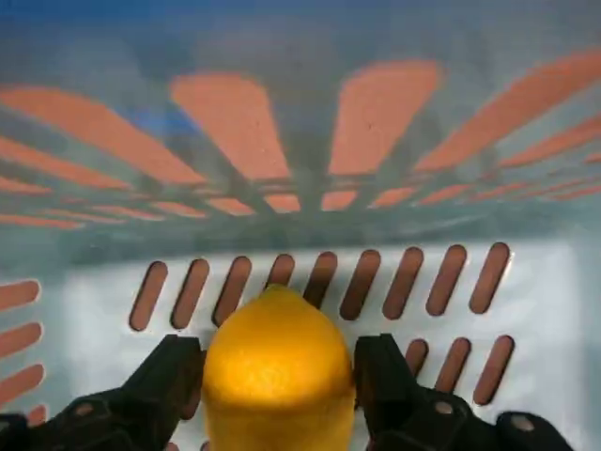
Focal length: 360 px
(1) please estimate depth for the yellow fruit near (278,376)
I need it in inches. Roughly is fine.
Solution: 5 in
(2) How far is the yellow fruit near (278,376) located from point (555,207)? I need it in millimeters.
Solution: 153 mm
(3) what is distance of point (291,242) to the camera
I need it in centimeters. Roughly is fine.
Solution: 19 cm
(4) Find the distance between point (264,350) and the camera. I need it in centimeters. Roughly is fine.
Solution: 12 cm
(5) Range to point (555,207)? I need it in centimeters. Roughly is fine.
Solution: 17 cm
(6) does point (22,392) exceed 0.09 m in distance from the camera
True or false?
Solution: true
